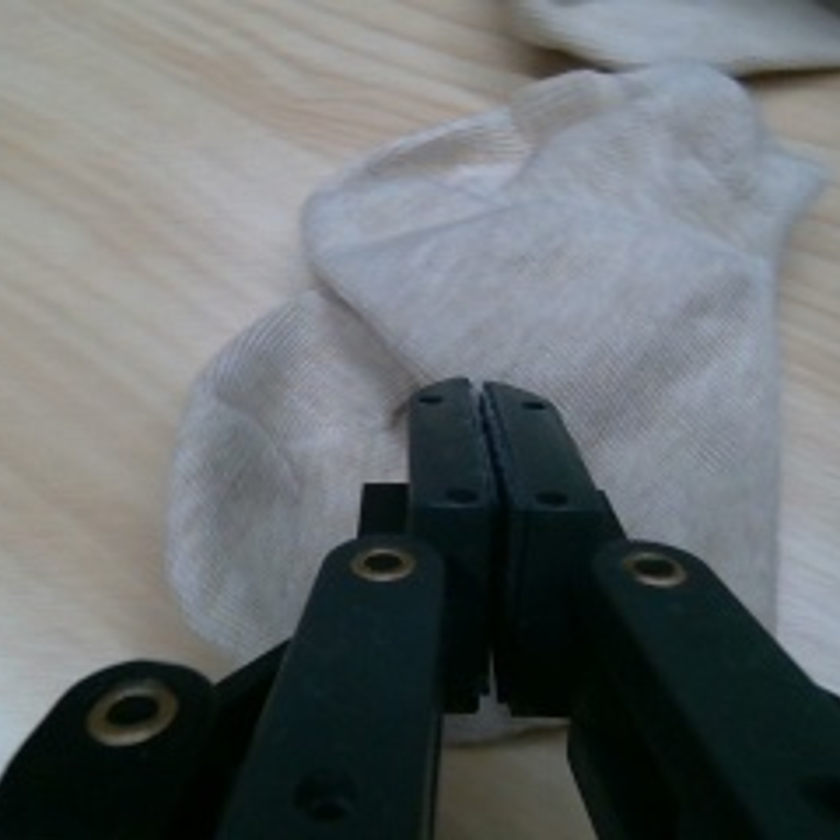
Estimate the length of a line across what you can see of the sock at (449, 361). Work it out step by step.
Actual span ≈ 8.2 cm
Edge pixels: (199, 378), (776, 339)
Apparent span = √((776 - 199)² + (378 - 339)²) = 578 px
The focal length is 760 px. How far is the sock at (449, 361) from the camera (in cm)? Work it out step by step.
Depth = focal length × actual span / apparent span = 760 × 8.2 / 578 = 10.8 cm
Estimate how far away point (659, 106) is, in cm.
13.1
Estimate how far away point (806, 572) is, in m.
0.111
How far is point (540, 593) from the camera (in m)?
0.076
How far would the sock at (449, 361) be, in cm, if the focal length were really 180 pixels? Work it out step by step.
Depth = focal length × actual span / apparent span = 180 × 8.2 / 578 = 2.6 cm
